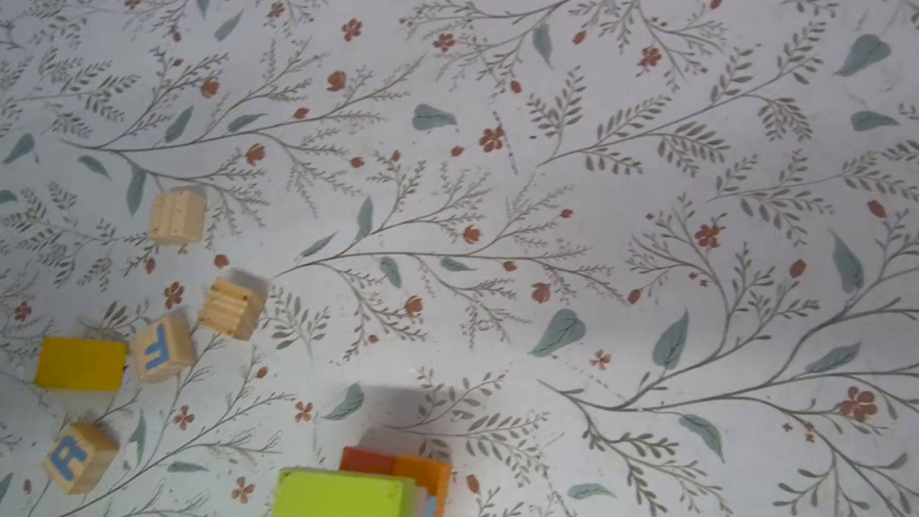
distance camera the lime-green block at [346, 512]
20.7 cm from the camera.

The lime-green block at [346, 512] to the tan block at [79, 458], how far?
Roughly 21.4 cm in a straight line.

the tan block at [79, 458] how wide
About 3.4 cm across.

